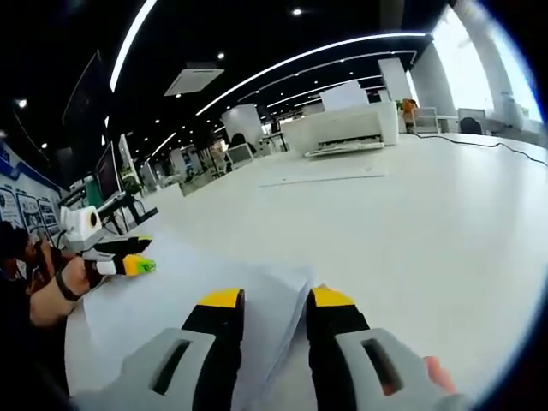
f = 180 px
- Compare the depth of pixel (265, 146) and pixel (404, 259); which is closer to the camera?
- Pixel (404, 259).
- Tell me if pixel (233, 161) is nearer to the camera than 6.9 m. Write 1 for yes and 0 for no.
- 1
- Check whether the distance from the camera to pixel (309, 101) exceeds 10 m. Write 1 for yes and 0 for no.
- 0
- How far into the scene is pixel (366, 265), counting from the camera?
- Approx. 0.13 m.
